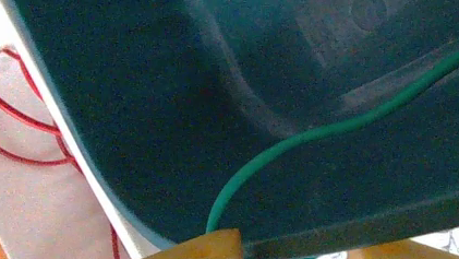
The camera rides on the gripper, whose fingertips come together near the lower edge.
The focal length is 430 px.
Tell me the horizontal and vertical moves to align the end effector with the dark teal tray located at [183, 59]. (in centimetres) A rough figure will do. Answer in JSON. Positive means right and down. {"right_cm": -4, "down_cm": -1}
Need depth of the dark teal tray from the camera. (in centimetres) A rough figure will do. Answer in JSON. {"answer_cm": 17}
